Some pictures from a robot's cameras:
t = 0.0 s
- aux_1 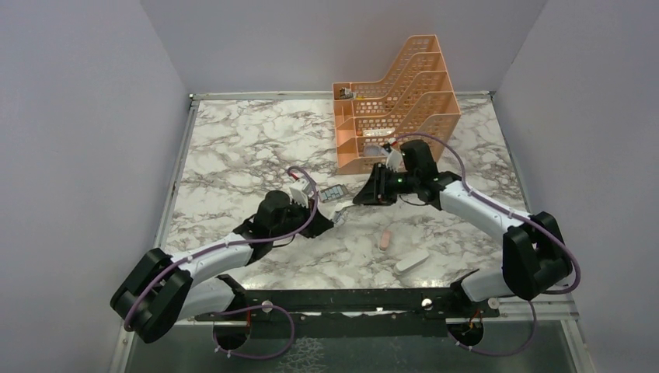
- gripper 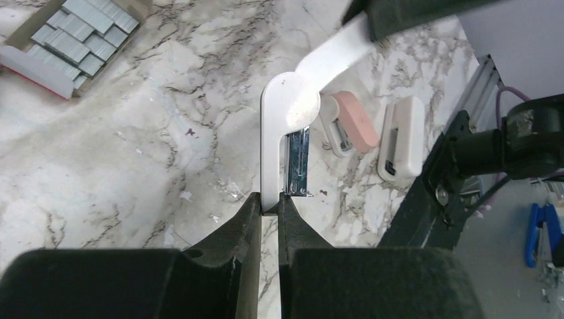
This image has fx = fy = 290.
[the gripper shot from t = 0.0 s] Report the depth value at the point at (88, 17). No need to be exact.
7 in
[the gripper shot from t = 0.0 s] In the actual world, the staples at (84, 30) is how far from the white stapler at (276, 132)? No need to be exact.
6 in
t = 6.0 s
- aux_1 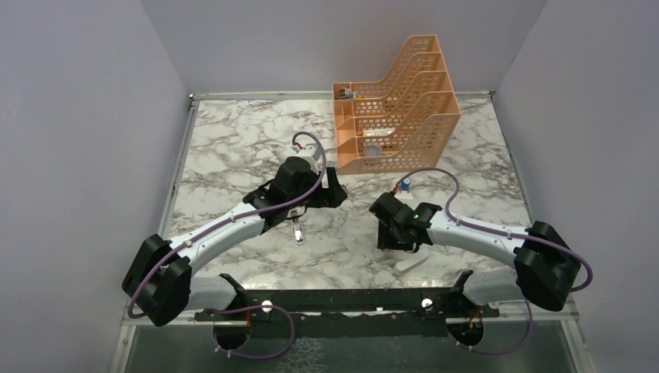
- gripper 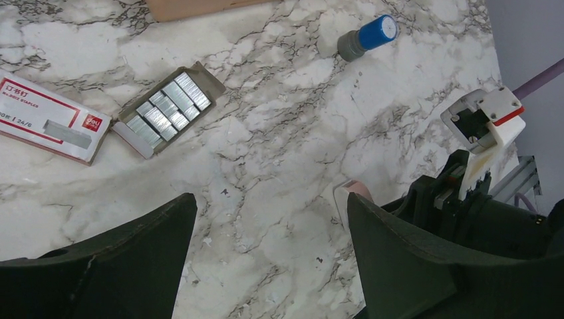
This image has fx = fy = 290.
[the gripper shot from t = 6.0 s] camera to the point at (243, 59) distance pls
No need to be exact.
11 in
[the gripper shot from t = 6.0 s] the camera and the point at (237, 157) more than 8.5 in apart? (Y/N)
Y
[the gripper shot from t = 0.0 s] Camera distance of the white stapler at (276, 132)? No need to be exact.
5 in
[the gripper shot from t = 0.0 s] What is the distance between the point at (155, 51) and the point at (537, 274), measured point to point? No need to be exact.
30 in
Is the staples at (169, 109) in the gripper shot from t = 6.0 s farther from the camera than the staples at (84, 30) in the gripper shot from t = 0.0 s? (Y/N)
Y
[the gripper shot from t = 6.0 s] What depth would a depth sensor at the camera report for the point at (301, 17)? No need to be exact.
12 in
